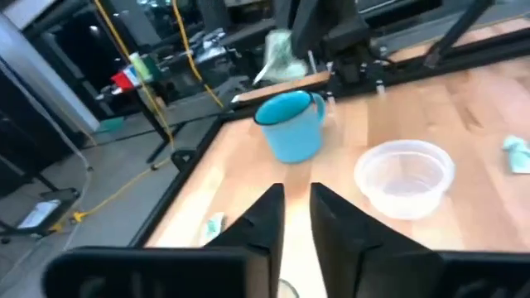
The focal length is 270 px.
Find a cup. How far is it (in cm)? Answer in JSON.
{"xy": [290, 141], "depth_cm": 46.0}
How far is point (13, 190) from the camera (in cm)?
328.8
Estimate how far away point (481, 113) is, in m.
0.410
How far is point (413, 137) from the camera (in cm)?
42.8
